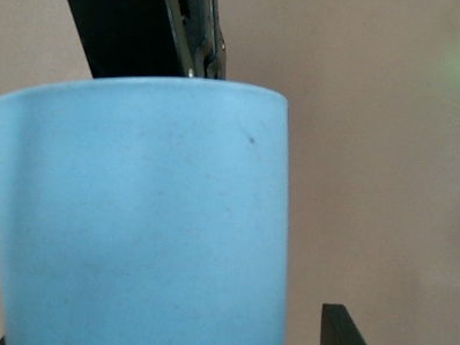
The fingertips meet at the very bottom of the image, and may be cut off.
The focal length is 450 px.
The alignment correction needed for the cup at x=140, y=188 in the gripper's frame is 0.5 cm left and 6.3 cm up.
